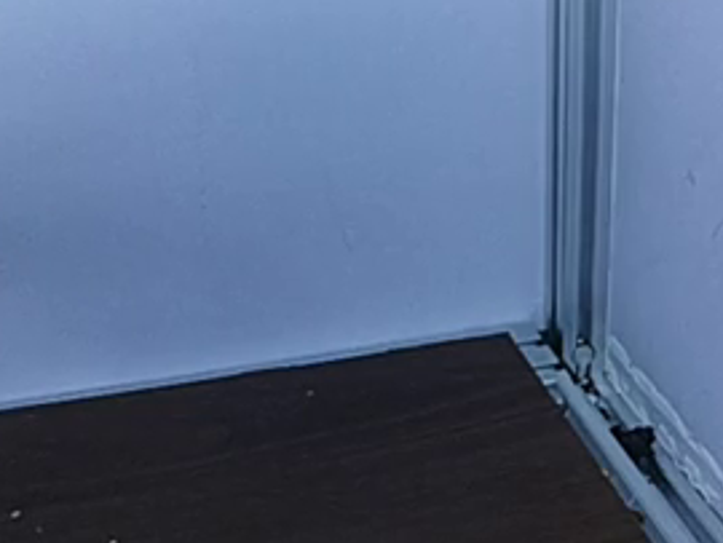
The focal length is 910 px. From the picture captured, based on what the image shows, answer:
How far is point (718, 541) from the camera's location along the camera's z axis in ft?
1.266

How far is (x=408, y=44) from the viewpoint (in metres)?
0.474

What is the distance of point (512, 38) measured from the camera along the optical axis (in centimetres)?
48.1

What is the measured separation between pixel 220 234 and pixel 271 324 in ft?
0.205

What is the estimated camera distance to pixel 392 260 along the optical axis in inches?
20.61

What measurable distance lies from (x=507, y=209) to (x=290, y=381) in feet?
0.519

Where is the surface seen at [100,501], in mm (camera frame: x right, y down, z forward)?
(-123, 104, 401)

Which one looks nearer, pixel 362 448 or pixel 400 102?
pixel 362 448

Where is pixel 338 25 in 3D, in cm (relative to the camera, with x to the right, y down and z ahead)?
(-1.4, -12.8, 46.5)

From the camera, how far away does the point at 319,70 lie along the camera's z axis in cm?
47.3

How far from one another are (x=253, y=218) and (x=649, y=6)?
0.781 ft

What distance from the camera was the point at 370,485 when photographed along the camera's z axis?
39.9cm

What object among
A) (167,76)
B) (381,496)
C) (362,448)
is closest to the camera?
(381,496)

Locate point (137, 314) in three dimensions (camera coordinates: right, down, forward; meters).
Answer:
(-0.128, 0.024, 0.510)

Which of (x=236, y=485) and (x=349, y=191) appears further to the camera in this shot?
(x=349, y=191)

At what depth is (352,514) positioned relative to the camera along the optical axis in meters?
0.382

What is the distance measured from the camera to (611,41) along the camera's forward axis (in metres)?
0.460

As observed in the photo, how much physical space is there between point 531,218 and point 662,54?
0.141 meters

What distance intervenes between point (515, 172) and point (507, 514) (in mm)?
215

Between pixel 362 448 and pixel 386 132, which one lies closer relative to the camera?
pixel 362 448

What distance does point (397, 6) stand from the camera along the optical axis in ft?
1.526

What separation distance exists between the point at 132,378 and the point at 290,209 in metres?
0.137

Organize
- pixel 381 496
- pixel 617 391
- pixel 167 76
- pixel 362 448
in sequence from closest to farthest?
1. pixel 381 496
2. pixel 362 448
3. pixel 167 76
4. pixel 617 391
